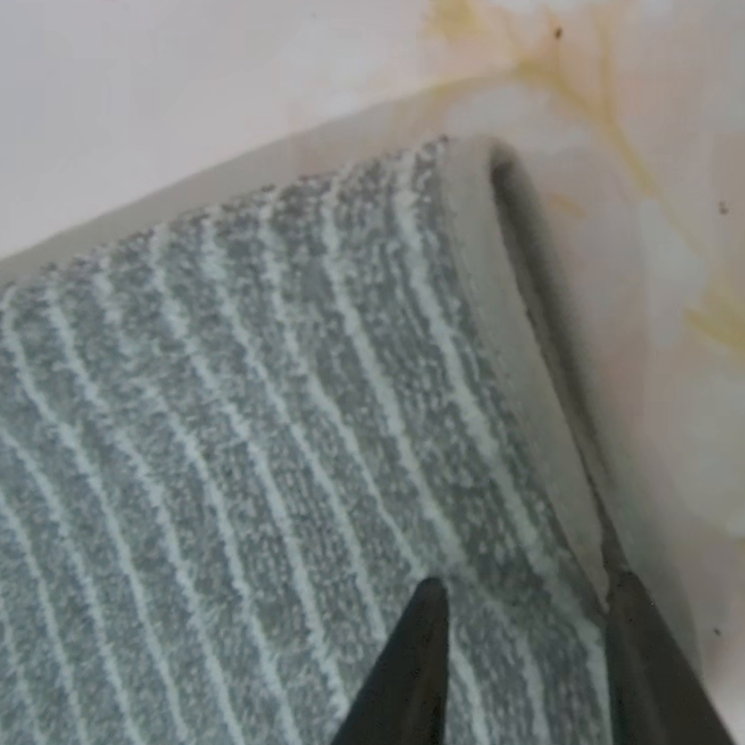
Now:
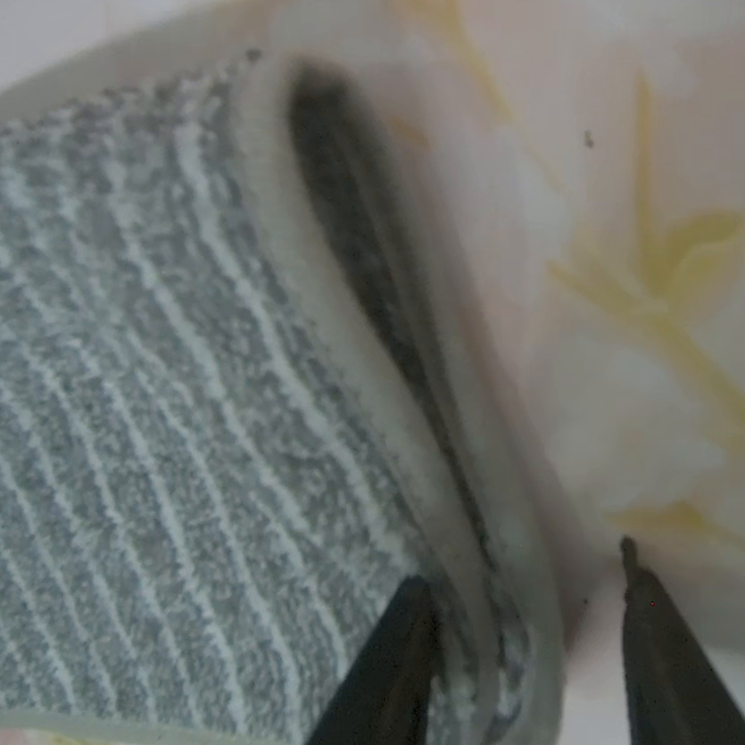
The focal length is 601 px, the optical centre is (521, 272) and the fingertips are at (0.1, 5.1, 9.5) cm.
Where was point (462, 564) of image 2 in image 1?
[611, 592]
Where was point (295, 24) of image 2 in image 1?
[469, 120]
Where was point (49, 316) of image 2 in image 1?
[212, 382]
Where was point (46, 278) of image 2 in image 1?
[222, 344]
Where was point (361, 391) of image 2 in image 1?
[531, 415]
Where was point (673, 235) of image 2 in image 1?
out of view
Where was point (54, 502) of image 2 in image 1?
[174, 581]
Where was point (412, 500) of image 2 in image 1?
[565, 523]
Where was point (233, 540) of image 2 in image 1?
[369, 595]
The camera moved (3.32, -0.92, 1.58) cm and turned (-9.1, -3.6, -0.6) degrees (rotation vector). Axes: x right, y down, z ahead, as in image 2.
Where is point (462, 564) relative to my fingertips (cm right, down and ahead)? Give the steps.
In image 1: (611, 592)
Lens distortion: small
Corrected for the turn = (611, 592) rotated by (9.1, 3.6, 0.6) degrees = (640, 482)
Parallax in x = 640 − 462 = 178 px
Pixels from centre = 640 − 521 = 119 px
Depth = (focal length × move right − pixels from centre × move ahead) / parallax = (601 × 3.32 − 119 × 1.58) / 178 = (1995.32 − 188.02) / 178 = 1807.3 / 178 = 10.2 cm
Right of the camera ≈ -1.0 cm
Down from the camera ≈ 4.6 cm
Offset = (right, down, depth) − fingertips = (-1.0, 4.6, 10.2) − (0.1, 5.1, 9.5) = (-1.1, -0.5, 0.7) cm
Between the fingers? maybe
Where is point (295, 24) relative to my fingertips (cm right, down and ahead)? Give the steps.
In image 1: (469, 120)
Lens distortion: small
Corrected for the turn = (469, 120) rotated by (9.1, 3.6, 0.6) degrees = (507, 14)
Parallax in x = 507 − 295 = 212 px
Pixels from centre = 507 − 521 = -14 px
Depth = (focal length × move right − pixels from centre × move ahead) / parallax = (601 × 3.32 − (-14) × 1.58) / 212 = (1995.32 − (-22.12)) / 212 = 2017.44 / 212 = 9.5 cm
Right of the camera ≈ -3.6 cm
Down from the camera ≈ -3.7 cm
Offset = (right, down, depth) − fingertips = (-3.6, -3.7, 9.5) − (0.1, 5.1, 9.5) = (-3.7, -8.8, 0.0) cm
Between the fingers? no
